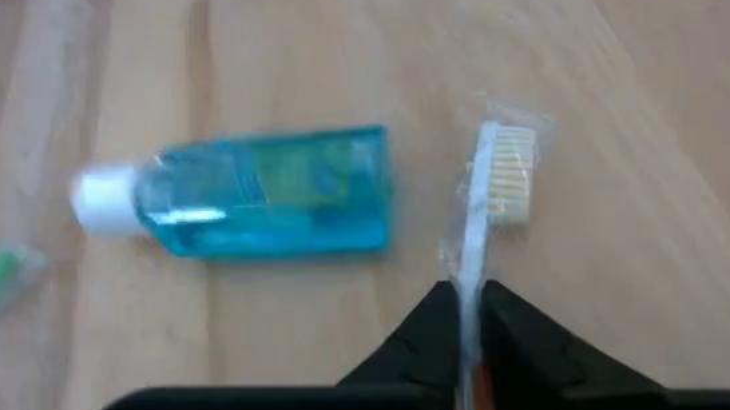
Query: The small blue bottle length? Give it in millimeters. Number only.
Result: 83
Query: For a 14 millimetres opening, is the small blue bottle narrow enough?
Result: no
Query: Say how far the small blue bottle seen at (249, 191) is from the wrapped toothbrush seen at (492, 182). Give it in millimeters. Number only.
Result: 60
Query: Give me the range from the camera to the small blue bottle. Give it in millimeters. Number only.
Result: 104
